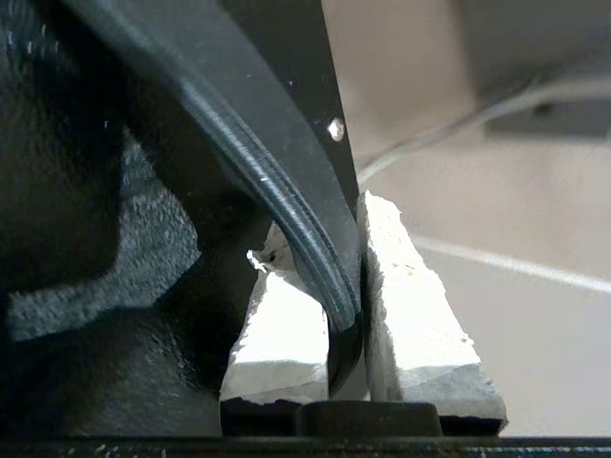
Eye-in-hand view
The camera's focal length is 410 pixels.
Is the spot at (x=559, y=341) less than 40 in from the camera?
yep
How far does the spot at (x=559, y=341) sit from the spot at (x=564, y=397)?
2.2 in
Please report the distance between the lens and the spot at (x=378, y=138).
15.2 in
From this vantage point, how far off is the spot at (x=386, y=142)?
15.2 in
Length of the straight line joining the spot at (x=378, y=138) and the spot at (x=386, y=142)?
0.3 in
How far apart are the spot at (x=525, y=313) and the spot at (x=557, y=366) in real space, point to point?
2.4 in
